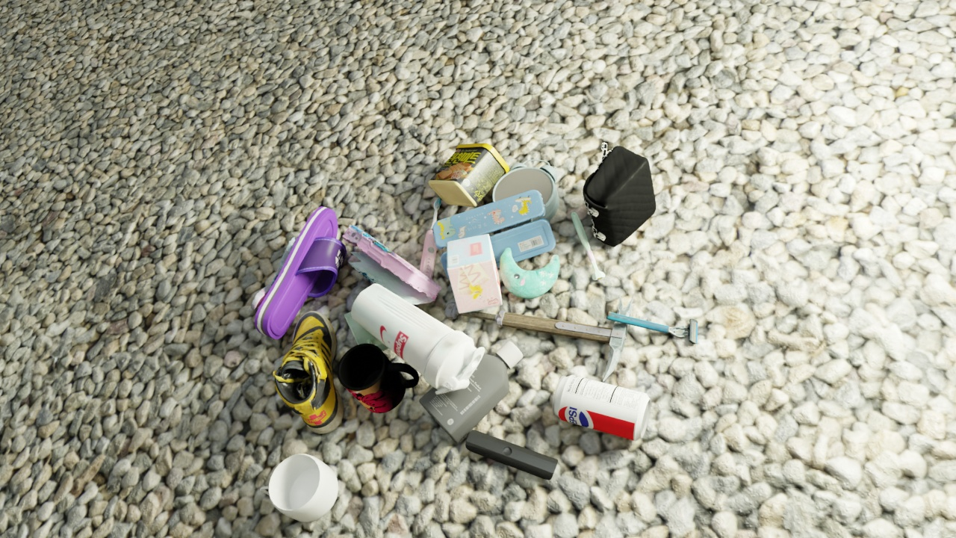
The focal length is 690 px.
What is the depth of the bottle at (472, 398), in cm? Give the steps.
Edges: (437, 422), (517, 346)
Real size across the line of sight ≈ 17.7 cm
Size in pixels = √((517 - 437)² + (422 - 346)²) = 110 px
Depth = focal length · real size / size in pixels = 690 · 17.7 / 110 = 111.0 cm
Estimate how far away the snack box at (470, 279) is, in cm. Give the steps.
Edges: (465, 237), (481, 310)
Real size across the line of sight ≈ 12.7 cm
Size in pixels = √((481 - 465)² + (310 - 237)²) = 75 px
Depth = focal length · real size / size in pixels = 690 · 12.7 / 75 = 116.8 cm
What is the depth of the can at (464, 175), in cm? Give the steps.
Edges: (492, 146), (444, 204)
Real size across the line of sight ≈ 14.3 cm
Size in pixels = √((492 - 444)² + (204 - 146)²) = 75 px
Depth = focal length · real size / size in pixels = 690 · 14.3 / 75 = 131.6 cm
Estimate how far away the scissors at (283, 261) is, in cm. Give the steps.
Edges: (295, 238), (251, 307)
Real size across the line of sight ≈ 15.4 cm
Size in pixels = √((295 - 251)² + (307 - 238)²) = 82 px
Depth = focal length · real size / size in pixels = 690 · 15.4 / 82 = 129.6 cm
